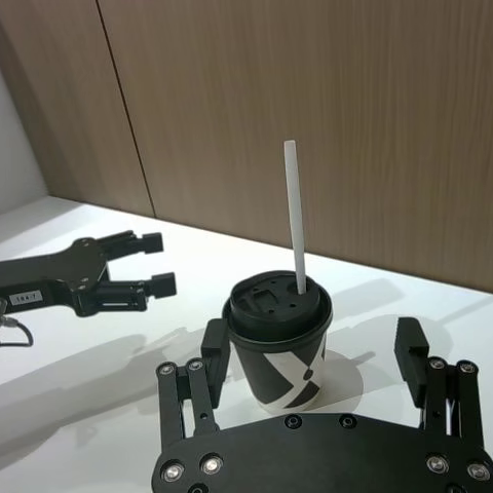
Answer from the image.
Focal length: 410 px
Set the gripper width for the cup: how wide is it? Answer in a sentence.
The cup is approximately 74 mm in width.

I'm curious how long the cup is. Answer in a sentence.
Measured along its longest side, the cup is about 120 mm.

